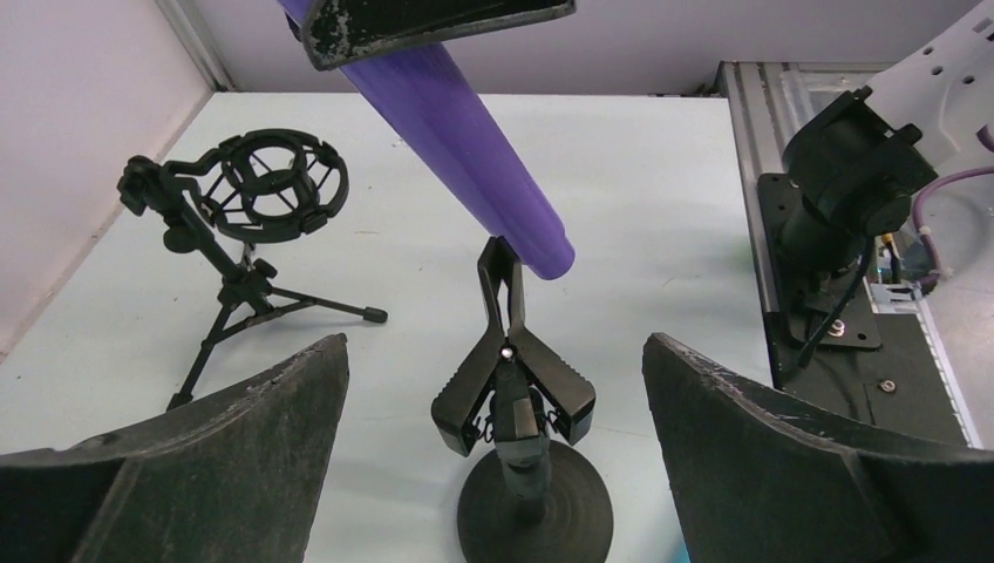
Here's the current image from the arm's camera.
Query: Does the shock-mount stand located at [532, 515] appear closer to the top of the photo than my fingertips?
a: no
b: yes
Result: a
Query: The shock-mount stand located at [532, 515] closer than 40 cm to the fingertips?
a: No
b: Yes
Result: b
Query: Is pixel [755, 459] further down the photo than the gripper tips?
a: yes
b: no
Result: a
